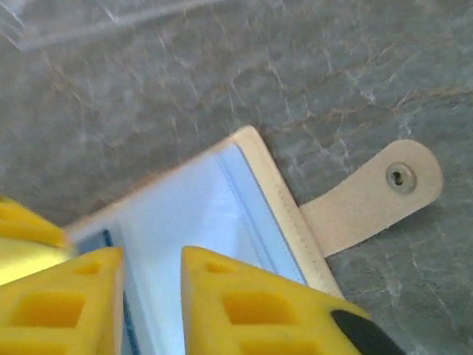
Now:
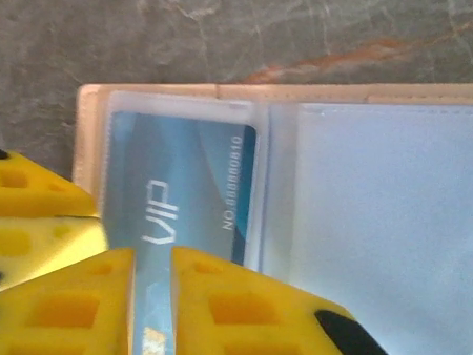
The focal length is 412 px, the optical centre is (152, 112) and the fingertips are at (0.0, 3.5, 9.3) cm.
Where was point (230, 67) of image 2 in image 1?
[132, 173]
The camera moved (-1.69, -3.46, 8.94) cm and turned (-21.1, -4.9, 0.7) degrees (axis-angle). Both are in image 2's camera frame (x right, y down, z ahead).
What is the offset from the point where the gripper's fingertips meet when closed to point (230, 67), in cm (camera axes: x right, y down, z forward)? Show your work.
Same point in image 1: (132, 173)
Lens distortion: small
Corrected for the turn = (132, 173) rotated by (21.1, 4.9, -0.7) degrees = (167, 19)
Parallax in x = 167 - 230 = -63 px
Pixels from centre = 167 - 152 = 15 px
Depth = (focal length · move right - pixels from centre · move ahead) / parallax = (412 · (-1.69) - 15 · 8.94) / (-63) = (-696.28 - 134.1) / (-63) = -830.38 / (-63) = 13.2 cm
Right of the camera = (x - centre x) · depth / focal length = (230 - 152) · 13.2 / 412 = 2.5 cm
Down from the camera = (y - centre y) · depth / focal length = (67 - 112) · 13.2 / 412 = -1.4 cm
Offset = (right, down, depth) - fingertips = (2.5, -1.4, 13.2) - (0.0, 3.5, 9.3) = (2.5, -4.9, 3.9) cm
Between the fingers? no
